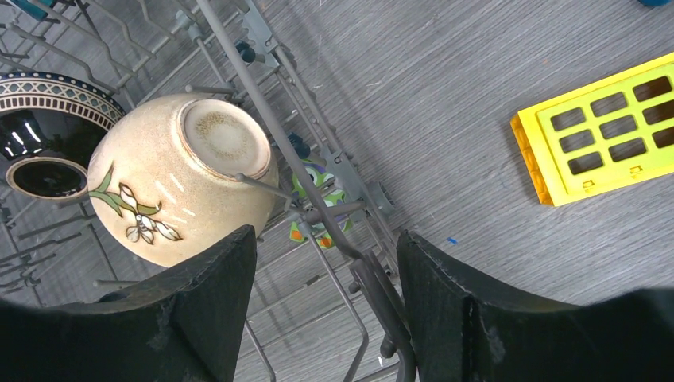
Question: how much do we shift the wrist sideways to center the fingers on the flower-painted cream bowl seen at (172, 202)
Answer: Left by 81mm

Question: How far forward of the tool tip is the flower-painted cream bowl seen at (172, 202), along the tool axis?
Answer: Around 31mm

